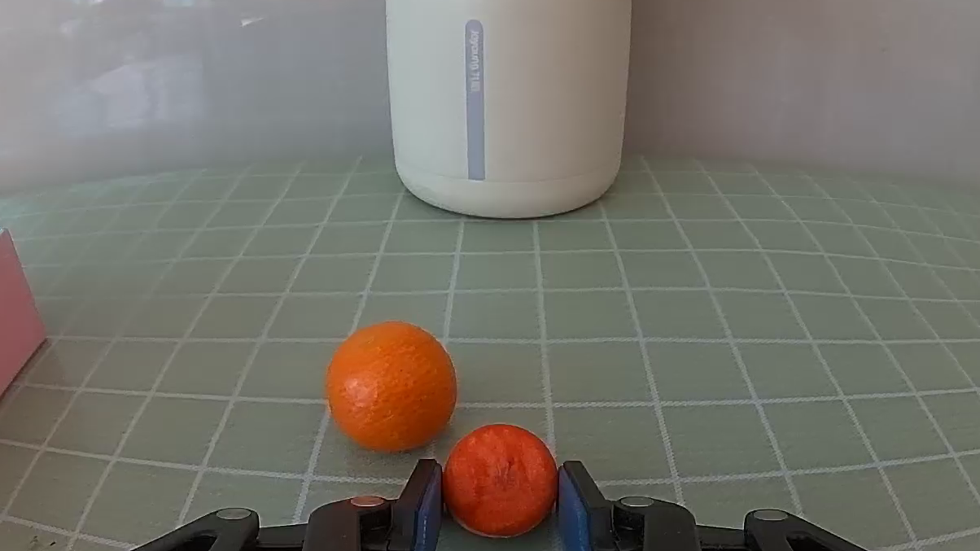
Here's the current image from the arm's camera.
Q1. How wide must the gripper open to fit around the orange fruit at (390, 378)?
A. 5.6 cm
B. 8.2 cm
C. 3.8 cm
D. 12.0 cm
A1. C. 3.8 cm

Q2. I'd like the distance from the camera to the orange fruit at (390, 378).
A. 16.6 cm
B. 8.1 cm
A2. A. 16.6 cm

